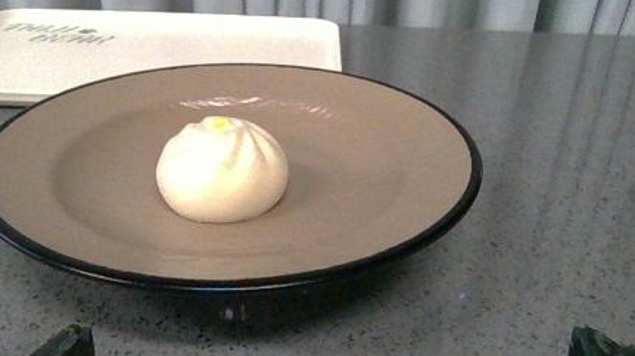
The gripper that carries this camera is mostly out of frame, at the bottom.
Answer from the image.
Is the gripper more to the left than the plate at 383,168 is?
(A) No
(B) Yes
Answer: (B) Yes
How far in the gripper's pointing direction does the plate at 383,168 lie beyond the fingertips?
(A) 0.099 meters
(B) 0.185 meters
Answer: (B) 0.185 meters
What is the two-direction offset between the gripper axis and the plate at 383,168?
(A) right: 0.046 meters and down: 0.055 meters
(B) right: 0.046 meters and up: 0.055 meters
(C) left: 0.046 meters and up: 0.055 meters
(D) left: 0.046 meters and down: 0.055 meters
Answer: (A) right: 0.046 meters and down: 0.055 meters
